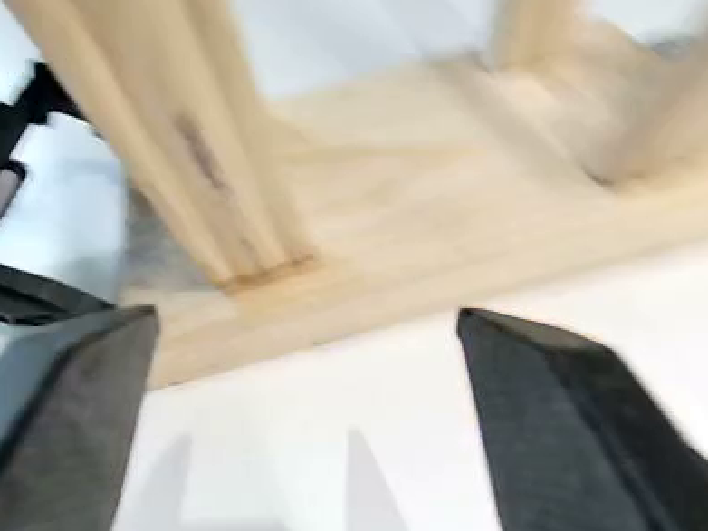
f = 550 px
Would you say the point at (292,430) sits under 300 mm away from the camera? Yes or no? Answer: yes
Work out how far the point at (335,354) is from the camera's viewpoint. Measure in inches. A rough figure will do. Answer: 8 in.
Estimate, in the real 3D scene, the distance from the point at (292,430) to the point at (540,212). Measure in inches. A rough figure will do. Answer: Looks like 5 in.
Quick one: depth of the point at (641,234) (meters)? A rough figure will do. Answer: Roughly 0.23 m.
